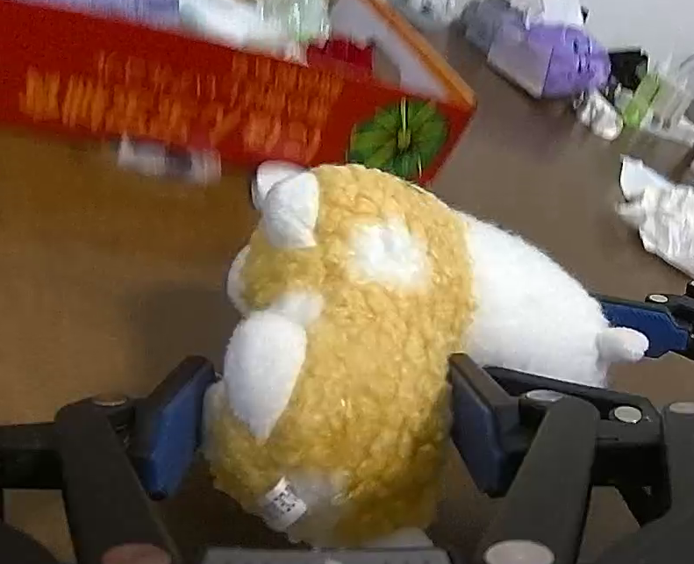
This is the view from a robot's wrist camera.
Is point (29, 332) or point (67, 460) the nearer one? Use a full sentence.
When point (29, 332) and point (67, 460) are compared by distance to the camera, the closer is point (67, 460).
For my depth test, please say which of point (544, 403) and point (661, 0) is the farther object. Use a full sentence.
As for point (544, 403) and point (661, 0), the farther away is point (661, 0).
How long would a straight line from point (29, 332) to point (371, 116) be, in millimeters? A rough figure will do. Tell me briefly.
Point (29, 332) and point (371, 116) are 209 mm apart.
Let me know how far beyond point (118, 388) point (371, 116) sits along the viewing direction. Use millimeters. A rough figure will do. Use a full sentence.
Behind point (118, 388), at a greater camera distance, sits point (371, 116), by 131 mm.
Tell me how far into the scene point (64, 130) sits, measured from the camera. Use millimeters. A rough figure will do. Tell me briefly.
The z-distance from the camera to point (64, 130) is 287 mm.
